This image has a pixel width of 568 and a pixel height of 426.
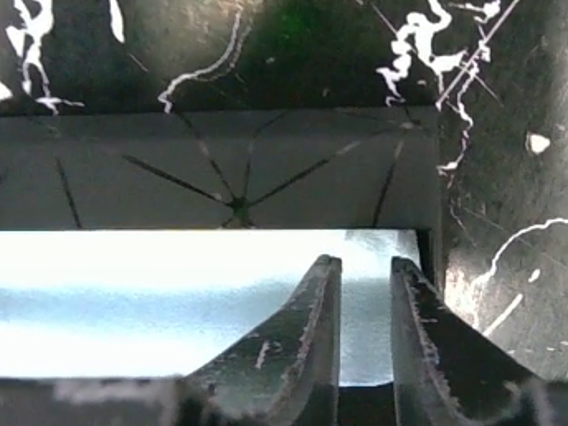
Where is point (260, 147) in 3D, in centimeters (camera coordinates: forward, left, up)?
(12.7, 0.4, 1.3)

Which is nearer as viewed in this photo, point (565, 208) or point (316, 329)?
point (316, 329)

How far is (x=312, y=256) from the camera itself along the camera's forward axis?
15.8 cm

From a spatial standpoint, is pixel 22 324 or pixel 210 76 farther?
pixel 22 324

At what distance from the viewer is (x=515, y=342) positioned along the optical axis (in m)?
0.161

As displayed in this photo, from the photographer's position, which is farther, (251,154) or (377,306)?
(377,306)

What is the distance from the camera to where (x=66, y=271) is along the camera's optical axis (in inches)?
6.91

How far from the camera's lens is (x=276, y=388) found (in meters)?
0.080

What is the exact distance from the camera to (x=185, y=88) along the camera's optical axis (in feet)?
0.520

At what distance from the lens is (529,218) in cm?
14.8

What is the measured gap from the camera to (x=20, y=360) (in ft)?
0.609

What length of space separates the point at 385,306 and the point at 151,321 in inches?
2.40

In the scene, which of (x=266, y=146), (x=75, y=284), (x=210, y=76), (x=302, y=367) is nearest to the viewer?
(x=302, y=367)

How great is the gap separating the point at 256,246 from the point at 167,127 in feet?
0.125

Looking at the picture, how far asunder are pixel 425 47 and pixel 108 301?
10.3cm

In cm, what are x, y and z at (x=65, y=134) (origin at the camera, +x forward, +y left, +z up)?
(14.5, 4.6, 1.7)

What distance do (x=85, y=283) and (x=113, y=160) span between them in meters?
0.051

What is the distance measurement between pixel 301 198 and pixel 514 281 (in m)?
0.063

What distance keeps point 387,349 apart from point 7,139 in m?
0.099

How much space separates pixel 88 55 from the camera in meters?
0.162

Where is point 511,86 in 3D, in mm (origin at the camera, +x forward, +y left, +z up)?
(138, -51, 28)

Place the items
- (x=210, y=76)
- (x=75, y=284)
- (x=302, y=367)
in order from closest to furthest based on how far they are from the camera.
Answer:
1. (x=302, y=367)
2. (x=210, y=76)
3. (x=75, y=284)

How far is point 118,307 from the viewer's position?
17.5 centimetres
